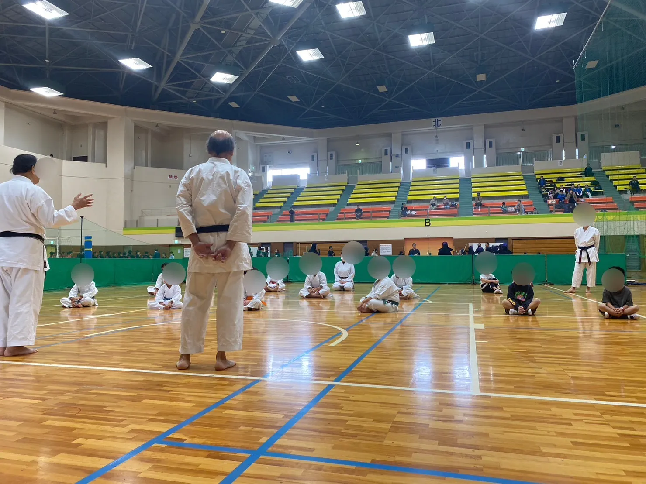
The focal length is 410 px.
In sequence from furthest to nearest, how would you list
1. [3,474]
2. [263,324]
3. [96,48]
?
[96,48]
[263,324]
[3,474]

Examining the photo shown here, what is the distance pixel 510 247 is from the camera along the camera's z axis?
18.5 m

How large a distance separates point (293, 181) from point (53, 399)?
24909 millimetres

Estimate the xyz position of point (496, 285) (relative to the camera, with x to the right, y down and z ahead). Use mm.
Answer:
(4394, 1107, 10469)

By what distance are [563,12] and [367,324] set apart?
52.2 ft

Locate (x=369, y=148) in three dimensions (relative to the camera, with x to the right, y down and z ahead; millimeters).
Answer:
(3141, -6312, 27766)

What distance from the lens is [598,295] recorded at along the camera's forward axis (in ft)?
31.5

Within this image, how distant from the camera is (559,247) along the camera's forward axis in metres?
17.9

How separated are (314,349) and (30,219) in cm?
269

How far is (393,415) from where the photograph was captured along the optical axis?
6.69 feet

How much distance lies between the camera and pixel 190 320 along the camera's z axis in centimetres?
295

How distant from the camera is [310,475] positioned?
144 cm

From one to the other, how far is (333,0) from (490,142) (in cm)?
1467

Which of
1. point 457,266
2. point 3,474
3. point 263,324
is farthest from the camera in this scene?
point 457,266

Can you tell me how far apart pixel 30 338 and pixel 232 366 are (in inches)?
74.8

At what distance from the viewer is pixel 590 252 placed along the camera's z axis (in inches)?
370

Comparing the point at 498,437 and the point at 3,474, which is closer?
the point at 3,474

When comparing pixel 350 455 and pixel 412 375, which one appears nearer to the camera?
pixel 350 455

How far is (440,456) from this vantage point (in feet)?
5.17

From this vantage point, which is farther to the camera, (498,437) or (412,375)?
(412,375)

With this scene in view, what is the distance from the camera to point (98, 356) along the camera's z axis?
3545 millimetres

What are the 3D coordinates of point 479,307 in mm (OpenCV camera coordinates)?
(2728, 1151, 7207)

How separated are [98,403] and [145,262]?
15015 mm
